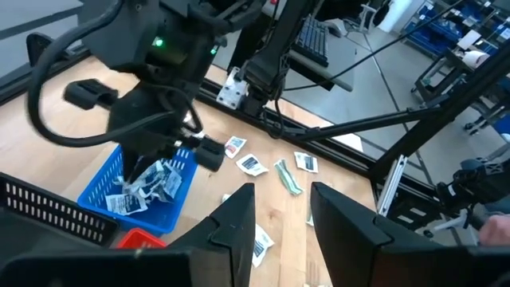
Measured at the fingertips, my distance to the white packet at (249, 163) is forty-two centimetres.
